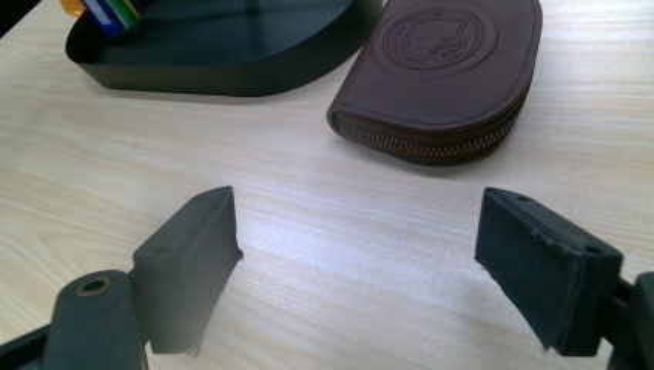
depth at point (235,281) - 16.1 cm
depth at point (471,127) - 13.8 cm
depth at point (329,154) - 18.3 cm
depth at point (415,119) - 14.5 cm
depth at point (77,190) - 23.4 cm
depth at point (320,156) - 18.4 cm
